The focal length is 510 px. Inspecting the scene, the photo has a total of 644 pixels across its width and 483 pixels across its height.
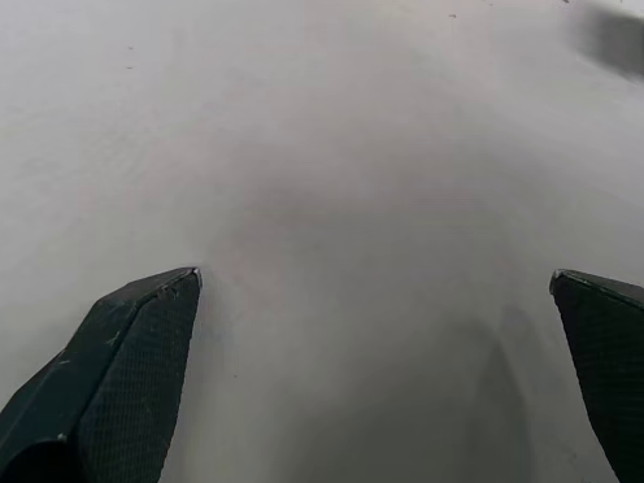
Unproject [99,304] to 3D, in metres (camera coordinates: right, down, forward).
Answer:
(-0.036, 0.010, 0.082)

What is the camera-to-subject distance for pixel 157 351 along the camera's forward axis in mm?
80

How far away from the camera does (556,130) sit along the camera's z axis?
138 millimetres

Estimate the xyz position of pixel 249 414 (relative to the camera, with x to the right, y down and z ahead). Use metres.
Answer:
(-0.012, 0.029, 0.085)

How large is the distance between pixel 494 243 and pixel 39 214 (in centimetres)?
9.6

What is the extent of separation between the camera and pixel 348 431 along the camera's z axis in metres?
0.085

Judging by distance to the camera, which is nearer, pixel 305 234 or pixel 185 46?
pixel 305 234

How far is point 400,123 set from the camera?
0.132m

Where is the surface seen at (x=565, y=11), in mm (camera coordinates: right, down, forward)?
(86, -82, 180)

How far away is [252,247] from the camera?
0.345ft

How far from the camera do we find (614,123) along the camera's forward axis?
0.144 meters

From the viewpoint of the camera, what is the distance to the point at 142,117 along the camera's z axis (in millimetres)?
126

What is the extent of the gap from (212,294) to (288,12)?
0.100 m

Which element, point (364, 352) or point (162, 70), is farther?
point (162, 70)

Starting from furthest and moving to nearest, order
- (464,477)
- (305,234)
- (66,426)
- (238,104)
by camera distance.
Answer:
(238,104) > (305,234) > (464,477) > (66,426)

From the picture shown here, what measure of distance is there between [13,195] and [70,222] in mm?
15

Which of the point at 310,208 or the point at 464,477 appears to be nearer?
the point at 464,477

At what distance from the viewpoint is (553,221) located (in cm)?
11.7

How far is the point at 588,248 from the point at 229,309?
80mm

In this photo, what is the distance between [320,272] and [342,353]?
0.059ft

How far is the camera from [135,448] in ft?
0.230

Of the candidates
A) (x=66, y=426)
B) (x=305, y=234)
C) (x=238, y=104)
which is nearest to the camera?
(x=66, y=426)
